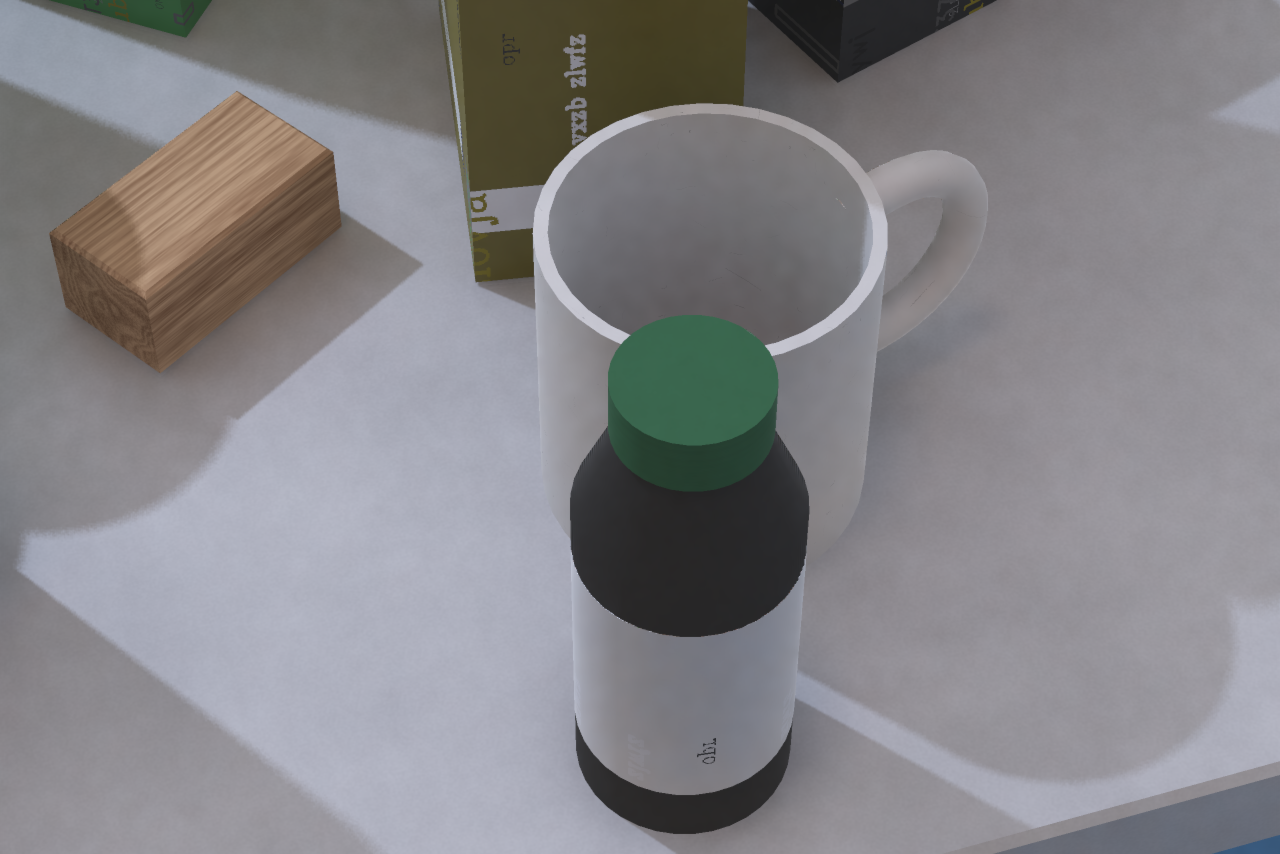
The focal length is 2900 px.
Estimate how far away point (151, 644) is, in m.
0.613
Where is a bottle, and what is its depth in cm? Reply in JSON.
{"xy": [687, 581], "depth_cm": 52.0}
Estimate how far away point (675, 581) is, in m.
0.520
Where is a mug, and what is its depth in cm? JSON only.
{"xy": [743, 259], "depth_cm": 63.9}
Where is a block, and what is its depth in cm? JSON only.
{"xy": [197, 230], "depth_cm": 65.1}
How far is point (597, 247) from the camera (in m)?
0.623
